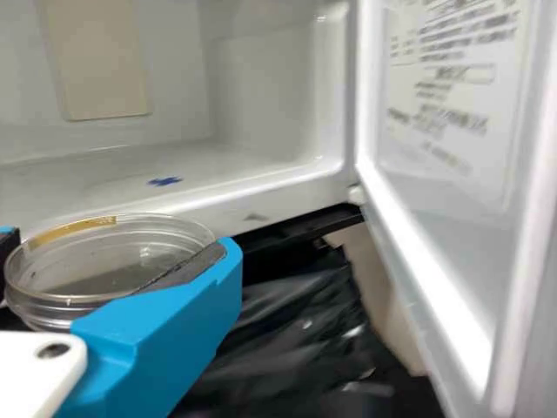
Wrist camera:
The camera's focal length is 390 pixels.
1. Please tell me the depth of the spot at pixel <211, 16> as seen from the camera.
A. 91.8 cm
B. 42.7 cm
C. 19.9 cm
B
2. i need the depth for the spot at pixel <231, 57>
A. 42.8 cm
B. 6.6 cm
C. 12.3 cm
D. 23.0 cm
A
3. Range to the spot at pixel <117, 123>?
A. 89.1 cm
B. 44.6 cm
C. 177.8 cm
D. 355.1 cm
B
